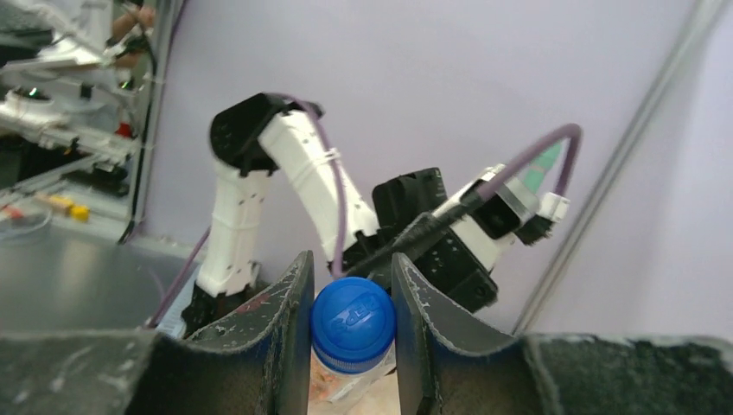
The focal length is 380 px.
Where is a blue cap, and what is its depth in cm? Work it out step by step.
Pixel: (352, 311)
Edge pixels: (353, 277), (353, 373)
Apparent size = 373 - 277 = 96 px
Real size ~ 3.0 cm
Distance from the camera = focal length * real size / apparent size = 380 * 3.0 / 96 = 11.9 cm
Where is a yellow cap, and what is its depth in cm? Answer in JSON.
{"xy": [79, 211], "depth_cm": 82.8}
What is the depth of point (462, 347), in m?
0.06
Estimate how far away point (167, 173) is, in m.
0.82
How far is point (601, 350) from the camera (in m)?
0.03
